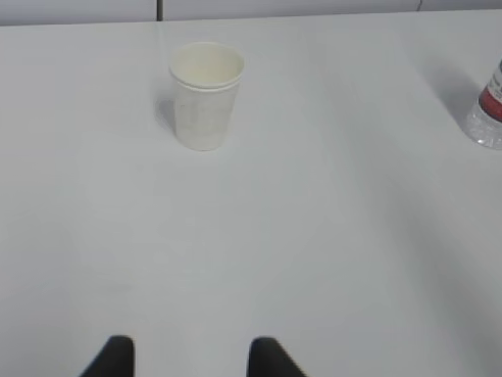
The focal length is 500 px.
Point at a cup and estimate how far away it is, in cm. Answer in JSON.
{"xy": [204, 68], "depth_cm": 49.8}
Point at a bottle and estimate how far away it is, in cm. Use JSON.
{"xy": [488, 125], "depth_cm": 52.4}
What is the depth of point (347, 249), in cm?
43.7
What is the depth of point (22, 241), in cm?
42.6
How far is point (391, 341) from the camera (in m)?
0.38
